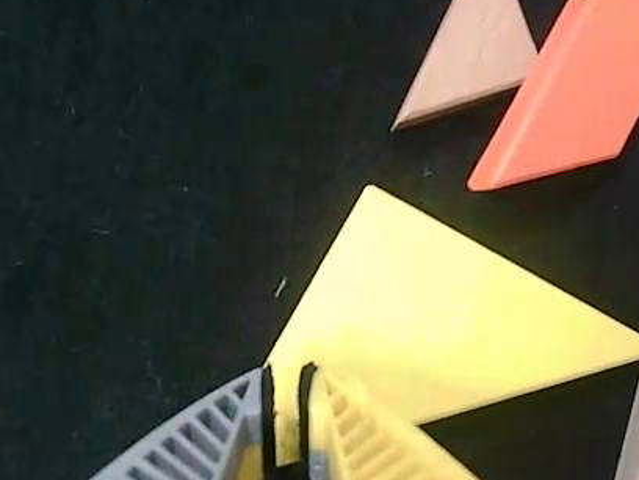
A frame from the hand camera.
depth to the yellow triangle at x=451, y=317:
13.8 centimetres
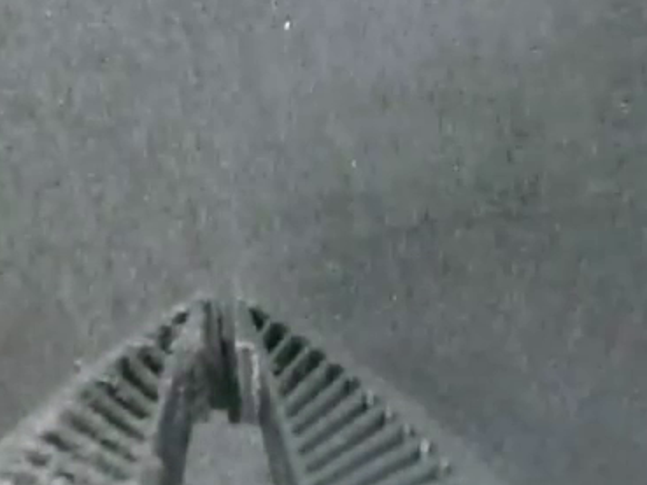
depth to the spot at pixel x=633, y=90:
16.4 centimetres
